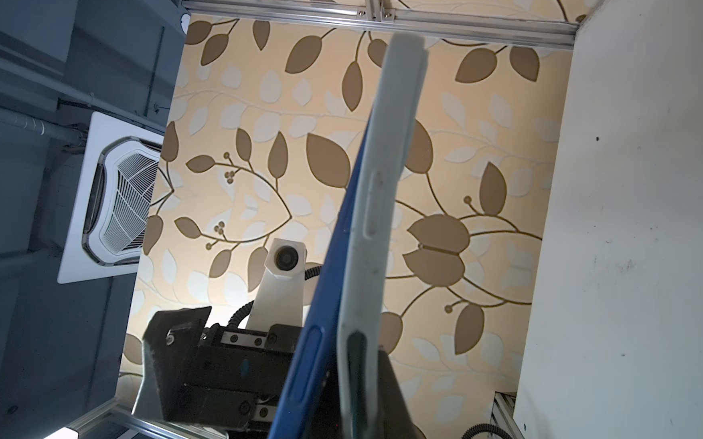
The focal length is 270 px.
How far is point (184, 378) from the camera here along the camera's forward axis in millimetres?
200

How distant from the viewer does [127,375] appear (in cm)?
75.5

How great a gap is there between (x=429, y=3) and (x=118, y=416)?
3.954 ft

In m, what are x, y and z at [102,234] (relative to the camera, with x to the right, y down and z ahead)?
(-1.567, 0.088, 1.766)

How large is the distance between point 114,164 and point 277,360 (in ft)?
7.008

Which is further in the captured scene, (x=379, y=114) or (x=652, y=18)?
(x=652, y=18)

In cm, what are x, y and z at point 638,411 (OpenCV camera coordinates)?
(28.7, 17.9, 26.2)

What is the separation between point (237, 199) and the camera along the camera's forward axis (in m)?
0.706

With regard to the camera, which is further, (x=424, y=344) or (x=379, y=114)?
(x=424, y=344)

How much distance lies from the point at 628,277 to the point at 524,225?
0.289 metres

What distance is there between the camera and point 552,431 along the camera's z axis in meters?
0.384

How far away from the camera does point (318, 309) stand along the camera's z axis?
0.233 ft

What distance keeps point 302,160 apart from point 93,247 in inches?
72.69

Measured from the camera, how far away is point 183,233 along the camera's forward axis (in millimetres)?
732

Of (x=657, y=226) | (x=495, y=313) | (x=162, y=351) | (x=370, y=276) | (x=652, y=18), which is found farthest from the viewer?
(x=495, y=313)

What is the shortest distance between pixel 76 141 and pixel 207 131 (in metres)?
1.670

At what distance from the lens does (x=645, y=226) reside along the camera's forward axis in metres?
0.286

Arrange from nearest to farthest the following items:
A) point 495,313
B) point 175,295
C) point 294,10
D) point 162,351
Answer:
point 162,351
point 495,313
point 294,10
point 175,295

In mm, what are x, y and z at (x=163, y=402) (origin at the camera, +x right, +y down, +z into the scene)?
(-115, 105, 174)

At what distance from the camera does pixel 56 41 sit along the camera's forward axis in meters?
1.587

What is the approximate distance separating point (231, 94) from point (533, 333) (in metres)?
0.852

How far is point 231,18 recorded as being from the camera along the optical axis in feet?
2.388

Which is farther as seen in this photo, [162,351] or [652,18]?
[652,18]
